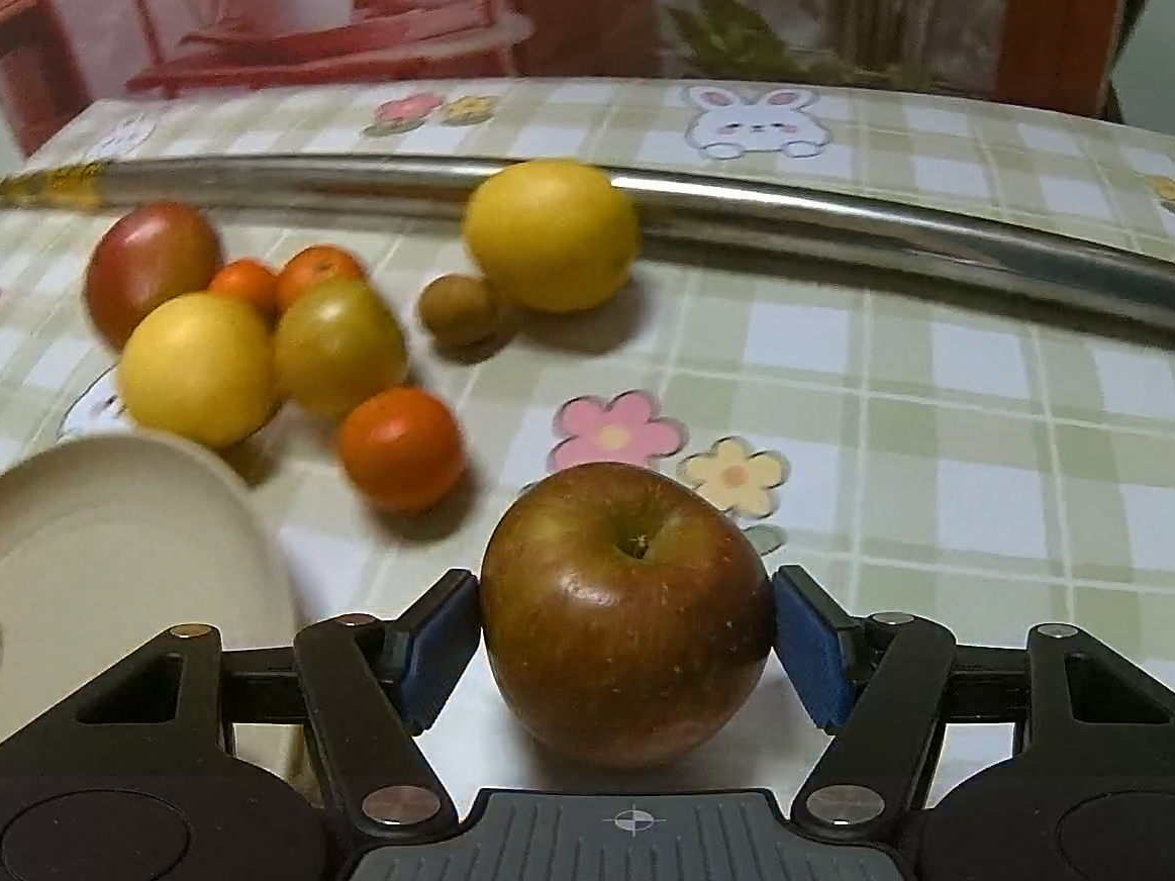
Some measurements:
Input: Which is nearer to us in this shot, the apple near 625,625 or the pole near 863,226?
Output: That would be the apple.
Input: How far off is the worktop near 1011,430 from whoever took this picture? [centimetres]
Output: I'd say 22.1 centimetres.
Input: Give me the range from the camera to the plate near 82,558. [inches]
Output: I'd say 8.2 inches.
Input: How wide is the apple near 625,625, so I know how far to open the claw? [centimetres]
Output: I'd estimate 5.2 centimetres.
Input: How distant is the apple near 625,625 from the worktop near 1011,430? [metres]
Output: Roughly 0.163 metres in a straight line.
